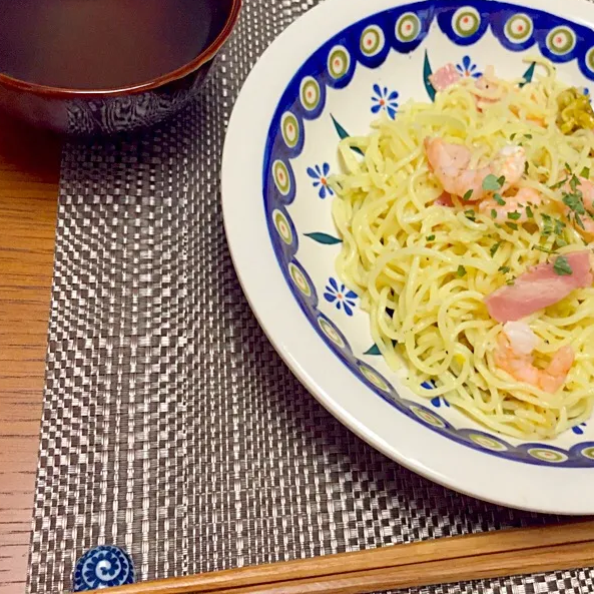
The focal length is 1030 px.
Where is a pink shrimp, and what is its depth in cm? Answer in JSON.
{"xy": [471, 177], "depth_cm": 42.4}
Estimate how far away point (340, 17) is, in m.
0.43
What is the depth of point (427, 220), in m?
0.42
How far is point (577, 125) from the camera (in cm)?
46.6
